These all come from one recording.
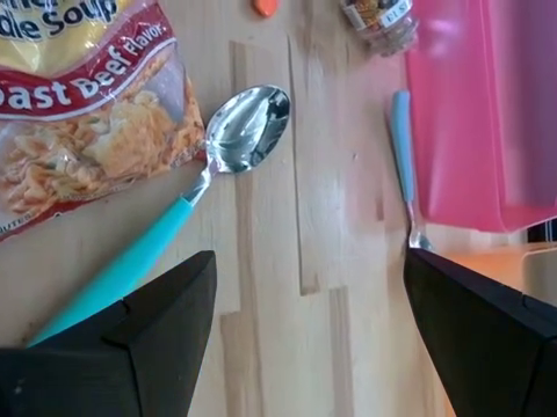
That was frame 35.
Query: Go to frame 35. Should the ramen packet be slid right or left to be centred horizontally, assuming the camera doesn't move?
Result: right
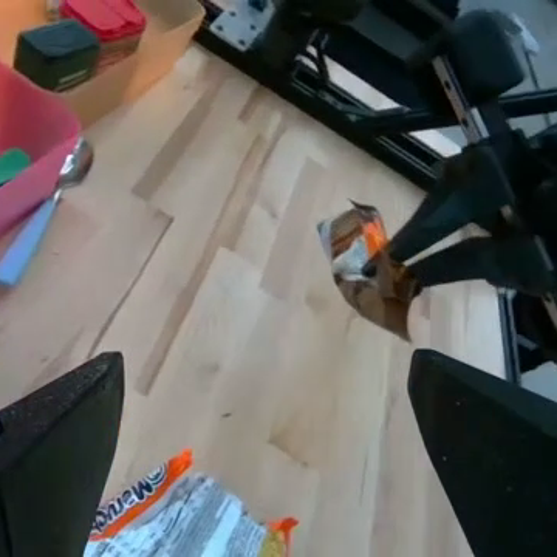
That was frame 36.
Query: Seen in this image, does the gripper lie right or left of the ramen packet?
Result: left
